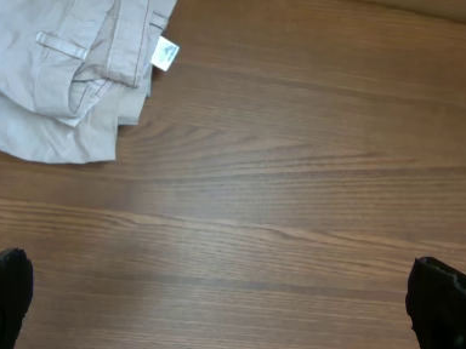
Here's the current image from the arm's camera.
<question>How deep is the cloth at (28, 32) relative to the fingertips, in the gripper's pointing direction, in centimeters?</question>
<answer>around 35.5 centimeters</answer>
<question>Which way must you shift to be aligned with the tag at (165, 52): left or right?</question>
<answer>left</answer>
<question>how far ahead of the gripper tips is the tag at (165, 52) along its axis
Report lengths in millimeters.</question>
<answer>around 416 millimeters</answer>
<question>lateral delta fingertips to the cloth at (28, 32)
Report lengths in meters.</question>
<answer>left by 0.209 meters</answer>
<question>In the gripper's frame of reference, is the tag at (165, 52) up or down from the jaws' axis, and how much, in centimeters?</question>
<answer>down by 5.6 centimeters</answer>
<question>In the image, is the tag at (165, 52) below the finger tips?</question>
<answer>no</answer>
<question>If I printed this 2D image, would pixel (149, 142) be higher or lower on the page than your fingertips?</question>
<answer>higher</answer>
